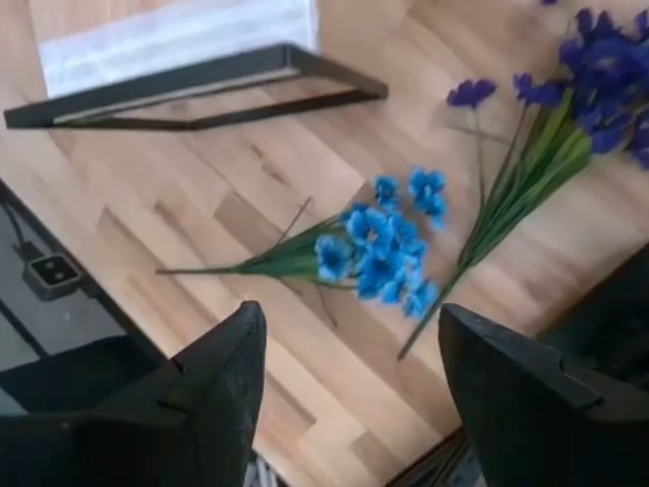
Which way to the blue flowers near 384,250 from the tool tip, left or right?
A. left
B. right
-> B. right
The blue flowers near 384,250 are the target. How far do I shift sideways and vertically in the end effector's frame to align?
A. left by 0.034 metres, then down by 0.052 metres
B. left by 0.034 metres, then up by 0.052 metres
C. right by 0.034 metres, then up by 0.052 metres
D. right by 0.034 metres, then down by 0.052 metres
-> D. right by 0.034 metres, then down by 0.052 metres
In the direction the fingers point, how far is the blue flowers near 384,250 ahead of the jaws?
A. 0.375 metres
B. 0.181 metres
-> B. 0.181 metres
